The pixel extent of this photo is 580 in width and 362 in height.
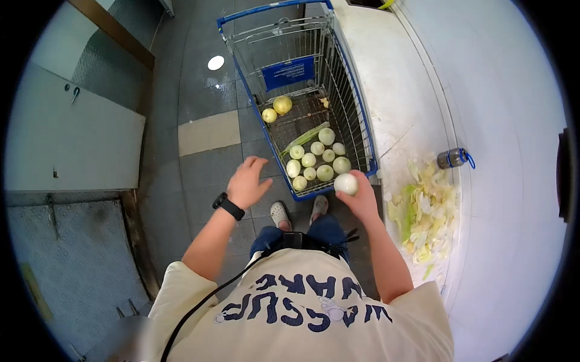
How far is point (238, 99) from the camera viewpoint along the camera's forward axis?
56.93 inches

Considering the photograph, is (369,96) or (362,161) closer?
(369,96)

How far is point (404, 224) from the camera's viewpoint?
61.3 cm

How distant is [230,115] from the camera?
4.704 ft

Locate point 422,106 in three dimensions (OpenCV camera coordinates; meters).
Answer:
(0.618, -0.321, 0.647)

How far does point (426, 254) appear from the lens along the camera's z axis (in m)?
0.596

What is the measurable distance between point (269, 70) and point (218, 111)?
0.845 m

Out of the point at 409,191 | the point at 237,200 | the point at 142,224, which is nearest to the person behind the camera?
the point at 237,200

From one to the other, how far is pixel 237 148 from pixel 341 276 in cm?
129.2

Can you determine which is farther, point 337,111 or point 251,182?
point 337,111

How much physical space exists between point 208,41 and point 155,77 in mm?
754

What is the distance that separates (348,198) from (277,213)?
936mm

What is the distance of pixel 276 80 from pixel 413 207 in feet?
2.802

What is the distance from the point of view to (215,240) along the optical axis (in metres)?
0.334

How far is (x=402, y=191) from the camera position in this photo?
62.7 centimetres

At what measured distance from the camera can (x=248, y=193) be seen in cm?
40.1

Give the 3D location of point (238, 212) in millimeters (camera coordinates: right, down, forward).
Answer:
(-109, 79, 385)

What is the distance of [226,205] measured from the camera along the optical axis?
38.3 cm

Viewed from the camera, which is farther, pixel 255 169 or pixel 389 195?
pixel 389 195

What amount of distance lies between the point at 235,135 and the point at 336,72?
3.081ft

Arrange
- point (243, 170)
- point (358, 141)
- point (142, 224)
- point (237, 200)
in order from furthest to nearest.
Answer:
point (142, 224)
point (358, 141)
point (243, 170)
point (237, 200)

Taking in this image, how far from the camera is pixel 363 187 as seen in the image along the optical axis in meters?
0.452

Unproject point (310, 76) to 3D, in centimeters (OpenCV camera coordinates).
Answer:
(11.5, -52.6, 87.2)
